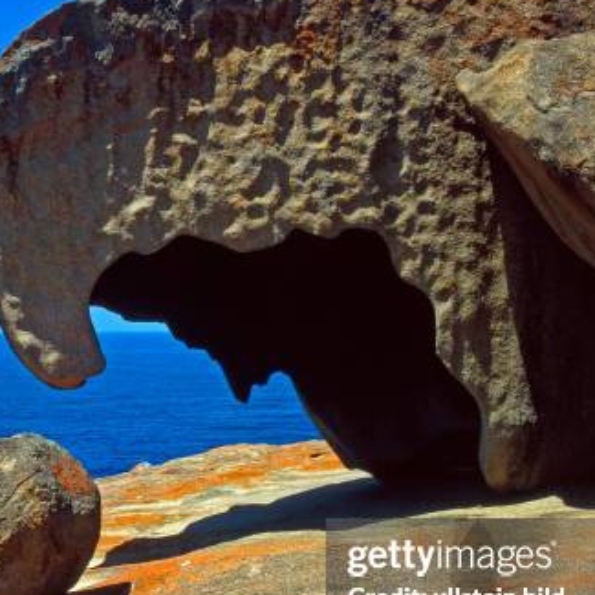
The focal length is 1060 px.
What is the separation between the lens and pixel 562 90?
5.59m

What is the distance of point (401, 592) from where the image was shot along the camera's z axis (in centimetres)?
447

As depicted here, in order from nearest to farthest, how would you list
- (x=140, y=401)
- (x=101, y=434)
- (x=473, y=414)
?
1. (x=473, y=414)
2. (x=101, y=434)
3. (x=140, y=401)

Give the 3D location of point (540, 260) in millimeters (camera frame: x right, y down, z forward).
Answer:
(1440, -210, 6468)

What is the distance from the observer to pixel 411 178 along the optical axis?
644cm

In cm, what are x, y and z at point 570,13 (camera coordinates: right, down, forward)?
(155, -161, 637)

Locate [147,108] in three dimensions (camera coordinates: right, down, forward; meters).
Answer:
(-0.94, -1.17, 6.72)

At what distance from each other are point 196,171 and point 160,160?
0.25 meters

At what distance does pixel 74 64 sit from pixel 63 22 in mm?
261

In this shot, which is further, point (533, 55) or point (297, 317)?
point (297, 317)

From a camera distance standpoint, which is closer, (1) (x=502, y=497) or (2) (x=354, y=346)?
(1) (x=502, y=497)

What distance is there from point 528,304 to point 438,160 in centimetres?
100

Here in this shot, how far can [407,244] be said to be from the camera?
643cm

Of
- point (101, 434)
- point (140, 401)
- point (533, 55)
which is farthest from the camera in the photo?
point (140, 401)

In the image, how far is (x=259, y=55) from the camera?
6.60 metres

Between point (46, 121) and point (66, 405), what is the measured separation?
66.0 metres

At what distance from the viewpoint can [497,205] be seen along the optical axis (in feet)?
21.0

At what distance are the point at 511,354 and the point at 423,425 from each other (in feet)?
7.85

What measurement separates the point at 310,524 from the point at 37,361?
2105mm

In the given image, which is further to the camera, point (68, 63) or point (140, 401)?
point (140, 401)

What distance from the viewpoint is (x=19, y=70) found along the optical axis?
6.74 metres

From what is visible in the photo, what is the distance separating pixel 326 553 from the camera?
18.0 ft

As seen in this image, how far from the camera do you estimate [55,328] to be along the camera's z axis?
6.94 metres
